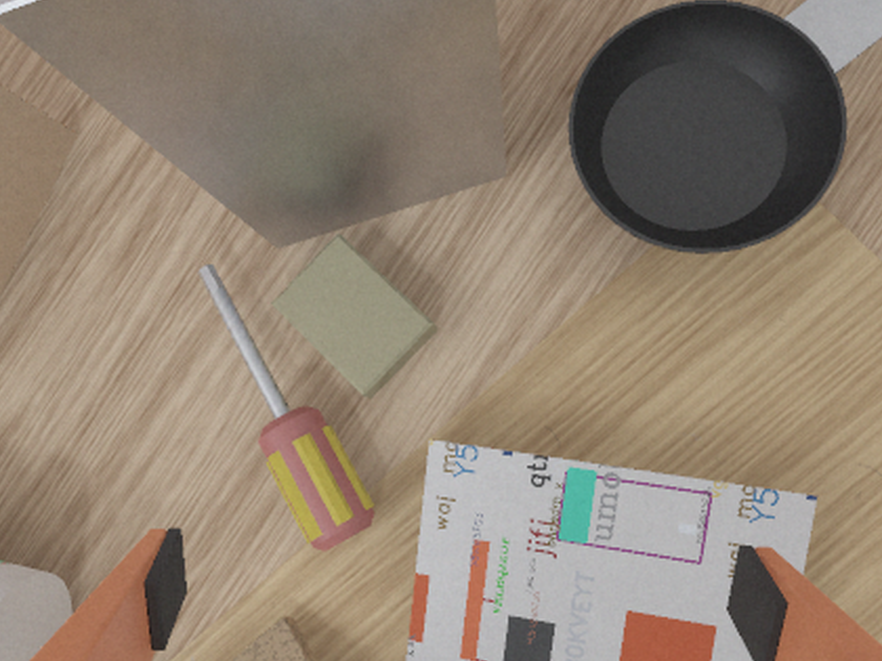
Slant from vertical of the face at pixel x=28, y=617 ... 0 degrees
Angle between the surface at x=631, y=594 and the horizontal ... 16 degrees
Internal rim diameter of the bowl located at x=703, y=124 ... 8.0cm
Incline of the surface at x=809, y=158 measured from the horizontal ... 56 degrees
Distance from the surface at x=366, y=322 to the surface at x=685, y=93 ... 13.3cm
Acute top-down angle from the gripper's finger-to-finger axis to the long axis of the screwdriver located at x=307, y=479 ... 59 degrees
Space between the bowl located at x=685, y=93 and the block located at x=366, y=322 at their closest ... 6.4cm
